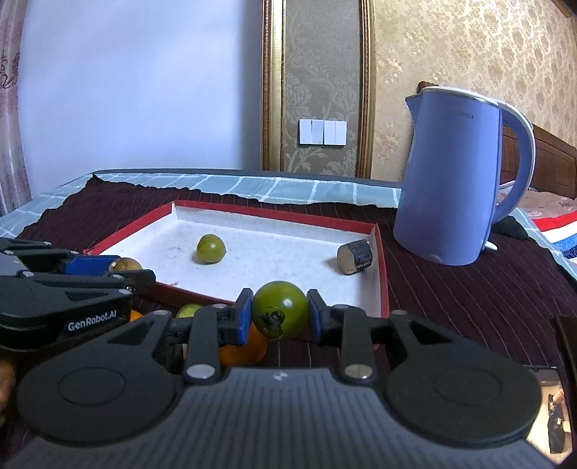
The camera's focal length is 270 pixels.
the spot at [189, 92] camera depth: 89 cm
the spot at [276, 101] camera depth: 84 cm
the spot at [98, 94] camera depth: 85 cm
